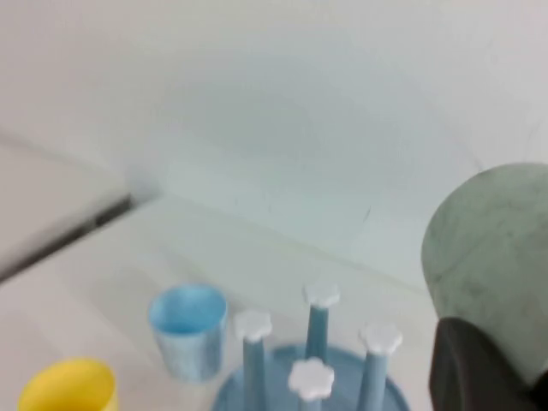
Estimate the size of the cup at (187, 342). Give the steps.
Real span: about 9.5 cm
Endpoints: (187, 285), (187, 380)
Apparent span = 380 - 285 = 95 px
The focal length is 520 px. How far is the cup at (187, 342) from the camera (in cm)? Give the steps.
Depth = focal length * real span / apparent span = 520 * 9.5 / 95 = 52.0 cm
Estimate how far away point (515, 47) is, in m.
0.462
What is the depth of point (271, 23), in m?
0.570
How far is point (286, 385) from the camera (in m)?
0.533
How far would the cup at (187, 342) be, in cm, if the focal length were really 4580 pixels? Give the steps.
Depth = focal length * real span / apparent span = 4580 * 9.5 / 95 = 458.0 cm
